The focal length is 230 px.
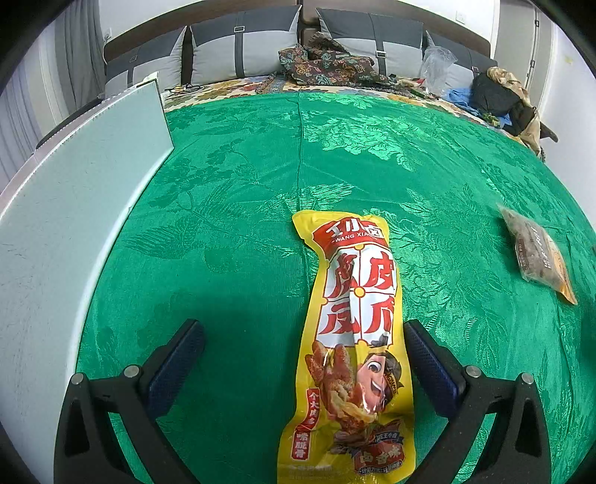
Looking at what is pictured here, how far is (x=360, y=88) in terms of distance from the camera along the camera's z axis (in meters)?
0.683

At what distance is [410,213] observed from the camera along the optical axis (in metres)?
0.167

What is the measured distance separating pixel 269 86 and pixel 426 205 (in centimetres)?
78.5

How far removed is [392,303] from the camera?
101 millimetres

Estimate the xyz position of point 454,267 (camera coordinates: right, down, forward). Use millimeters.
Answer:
(109, 9, 136)

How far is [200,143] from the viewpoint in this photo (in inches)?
9.56

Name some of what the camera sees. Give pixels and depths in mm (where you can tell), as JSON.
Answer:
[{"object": "long yellow snack pack", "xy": [352, 335], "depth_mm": 92}, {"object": "brown-and-orange snack bag", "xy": [538, 253]}, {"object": "sofa", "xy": [242, 48]}, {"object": "green tablecloth", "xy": [242, 194], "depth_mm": 180}, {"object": "pale flat board", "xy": [75, 194]}, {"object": "clear plastic bag", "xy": [438, 63]}]

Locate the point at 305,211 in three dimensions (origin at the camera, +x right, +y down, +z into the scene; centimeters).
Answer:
(0.3, -3.1, 16.1)

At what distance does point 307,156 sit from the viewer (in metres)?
0.214

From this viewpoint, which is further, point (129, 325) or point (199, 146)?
point (199, 146)

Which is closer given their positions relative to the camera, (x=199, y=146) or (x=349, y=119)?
(x=199, y=146)

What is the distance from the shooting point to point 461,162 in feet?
0.751

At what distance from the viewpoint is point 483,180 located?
20.8 centimetres

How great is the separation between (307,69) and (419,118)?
2.006ft

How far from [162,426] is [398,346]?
127 millimetres

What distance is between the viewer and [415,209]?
6.69 inches

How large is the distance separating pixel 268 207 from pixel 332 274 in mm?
80
